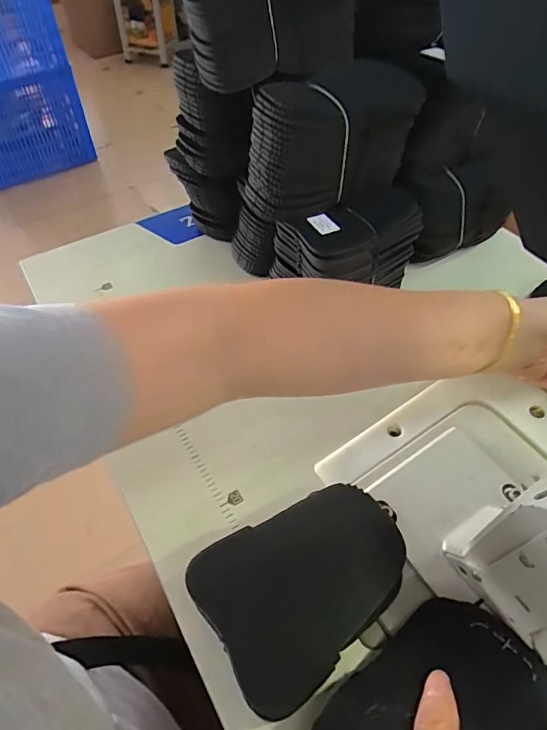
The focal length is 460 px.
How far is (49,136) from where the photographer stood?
7.012 feet

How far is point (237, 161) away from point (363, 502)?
344 mm

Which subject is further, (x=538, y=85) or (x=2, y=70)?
(x=2, y=70)

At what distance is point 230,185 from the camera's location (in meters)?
0.489

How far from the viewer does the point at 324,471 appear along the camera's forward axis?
1.230ft

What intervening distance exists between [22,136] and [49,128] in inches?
5.23

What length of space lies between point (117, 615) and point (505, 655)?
0.327 metres

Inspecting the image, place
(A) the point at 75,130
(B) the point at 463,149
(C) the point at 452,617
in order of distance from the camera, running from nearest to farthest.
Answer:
(C) the point at 452,617 → (B) the point at 463,149 → (A) the point at 75,130

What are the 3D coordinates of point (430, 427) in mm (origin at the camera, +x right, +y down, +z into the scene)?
(130, 52, 379)

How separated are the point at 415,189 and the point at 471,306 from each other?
0.196 m

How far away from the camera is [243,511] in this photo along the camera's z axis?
14.15 inches

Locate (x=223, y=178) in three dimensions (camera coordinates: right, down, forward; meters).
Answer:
(-0.052, -0.197, 0.483)

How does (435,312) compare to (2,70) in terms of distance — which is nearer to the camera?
(435,312)

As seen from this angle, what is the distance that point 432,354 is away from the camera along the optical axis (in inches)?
12.28

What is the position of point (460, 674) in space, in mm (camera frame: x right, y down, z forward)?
(104, 172, 254)

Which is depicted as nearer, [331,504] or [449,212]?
[331,504]

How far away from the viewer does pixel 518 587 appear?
246 millimetres

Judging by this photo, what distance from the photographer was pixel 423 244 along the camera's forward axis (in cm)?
50.6

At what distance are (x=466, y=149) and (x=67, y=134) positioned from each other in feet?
7.398

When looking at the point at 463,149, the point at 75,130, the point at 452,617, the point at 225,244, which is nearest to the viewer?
the point at 452,617

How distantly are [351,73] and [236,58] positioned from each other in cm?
9.8

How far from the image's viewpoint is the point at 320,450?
386 mm

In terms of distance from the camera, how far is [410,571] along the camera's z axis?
1.049 ft
